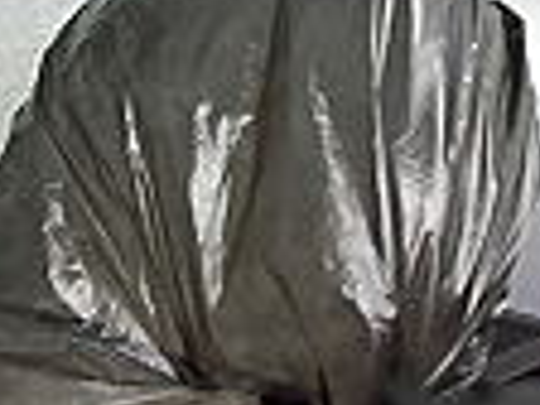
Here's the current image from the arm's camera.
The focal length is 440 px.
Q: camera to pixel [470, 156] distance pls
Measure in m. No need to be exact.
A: 0.14 meters
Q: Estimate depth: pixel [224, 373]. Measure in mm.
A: 131 millimeters
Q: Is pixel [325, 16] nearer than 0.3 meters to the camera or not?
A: yes
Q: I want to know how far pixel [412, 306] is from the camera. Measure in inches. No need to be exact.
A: 5 inches
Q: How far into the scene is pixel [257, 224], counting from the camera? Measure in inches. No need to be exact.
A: 5 inches
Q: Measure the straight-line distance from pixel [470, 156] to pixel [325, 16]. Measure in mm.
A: 64 millimeters
